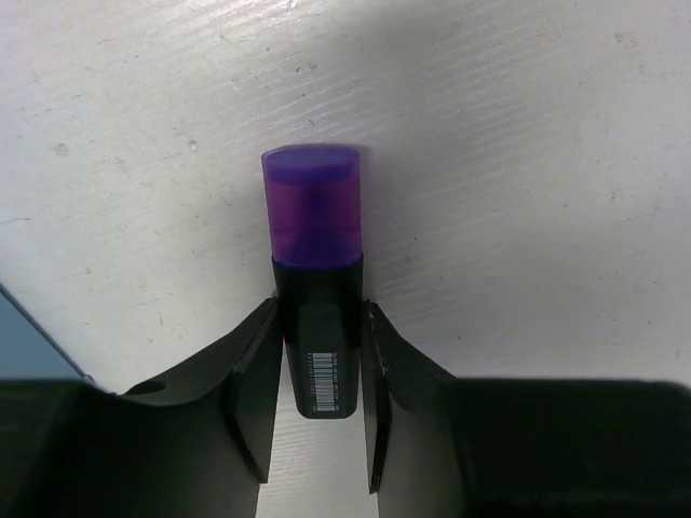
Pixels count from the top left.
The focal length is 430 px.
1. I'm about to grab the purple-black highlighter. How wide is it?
2.6 cm
